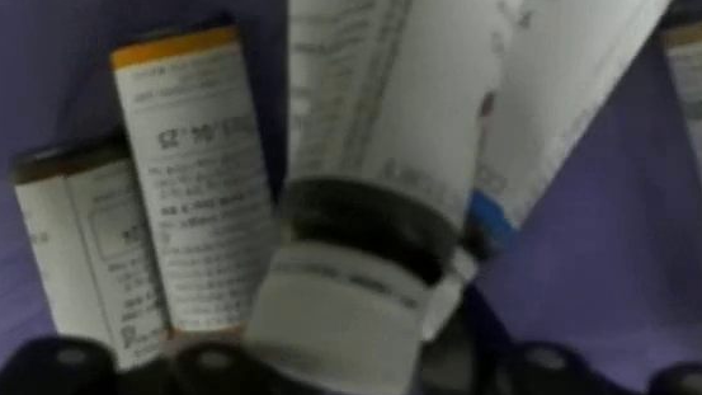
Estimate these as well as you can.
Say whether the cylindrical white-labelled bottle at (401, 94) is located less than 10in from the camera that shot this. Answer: yes
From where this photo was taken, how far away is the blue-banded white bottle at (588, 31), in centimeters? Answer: 15.3
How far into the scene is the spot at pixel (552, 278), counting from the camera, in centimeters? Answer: 18.6
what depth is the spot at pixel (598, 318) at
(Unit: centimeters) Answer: 18.7
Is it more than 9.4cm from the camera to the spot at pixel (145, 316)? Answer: yes
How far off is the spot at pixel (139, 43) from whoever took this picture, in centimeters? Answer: 16.1
